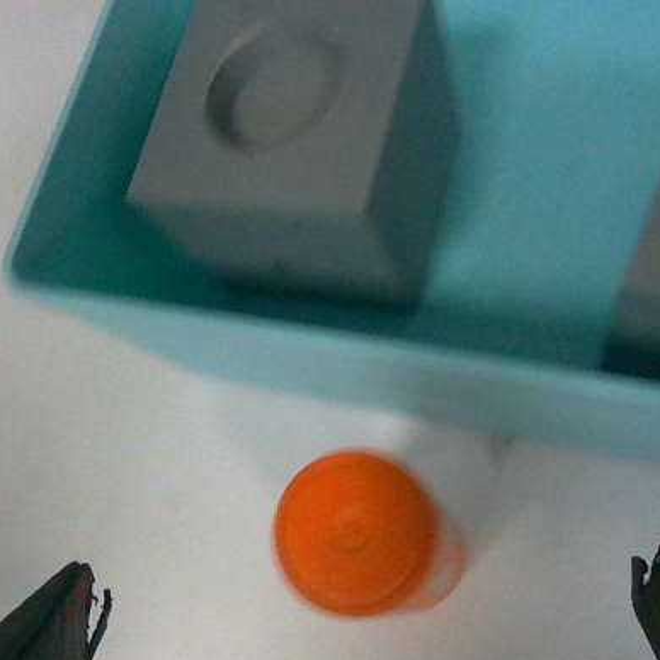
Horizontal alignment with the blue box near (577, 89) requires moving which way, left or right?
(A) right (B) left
A
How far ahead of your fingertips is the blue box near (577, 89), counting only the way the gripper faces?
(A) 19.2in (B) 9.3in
B
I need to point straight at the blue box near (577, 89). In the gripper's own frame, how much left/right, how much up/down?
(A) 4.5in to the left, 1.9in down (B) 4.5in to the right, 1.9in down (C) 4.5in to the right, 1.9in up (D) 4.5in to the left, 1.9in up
C
